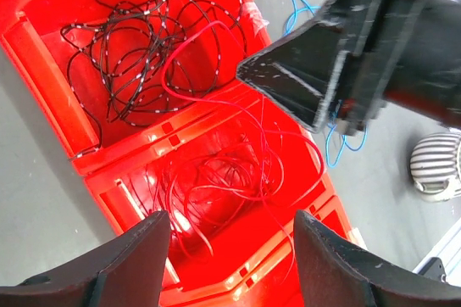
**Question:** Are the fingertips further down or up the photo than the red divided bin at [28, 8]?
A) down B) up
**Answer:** A

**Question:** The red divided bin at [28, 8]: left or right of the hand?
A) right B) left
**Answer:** B

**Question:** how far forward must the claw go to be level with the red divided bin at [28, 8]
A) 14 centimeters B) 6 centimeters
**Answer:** A

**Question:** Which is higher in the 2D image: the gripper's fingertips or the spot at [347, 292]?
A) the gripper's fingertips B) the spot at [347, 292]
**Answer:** A

